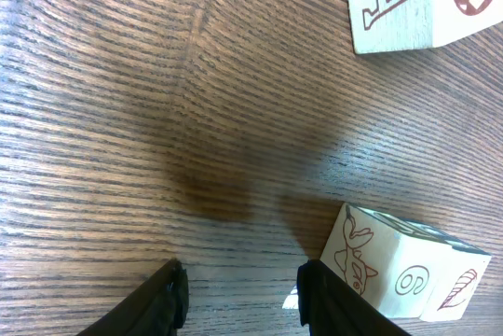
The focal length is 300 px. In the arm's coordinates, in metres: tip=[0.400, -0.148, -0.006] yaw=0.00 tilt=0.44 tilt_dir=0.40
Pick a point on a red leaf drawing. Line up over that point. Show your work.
Red leaf drawing: pixel (453, 301)
Where the gripper would land: (229, 256)
Gap right in the picture ~ 0.082 m
Gap up in the picture ~ -0.023 m
Picture right, in the arm's axes = (cos(yaw), sin(yaw)) = (cos(0.00), sin(0.00)) = (1.000, 0.000)
Picture up, in the arm's axes = (-sin(yaw), cos(yaw)) = (0.000, 1.000)
Move = gap right * picture right + gap up * picture up = 0.082 * (1.000, 0.000) + (-0.023) * (0.000, 1.000) = (0.082, -0.023) m
Goal = tip + move = (0.400, -0.148) + (0.082, -0.023) = (0.482, -0.171) m
Length of the move = sqrt(0.082**2 + (-0.023)**2) = 0.085 m
Lined up already (within 0.02 m)? 0.085 >= 0.02, so no
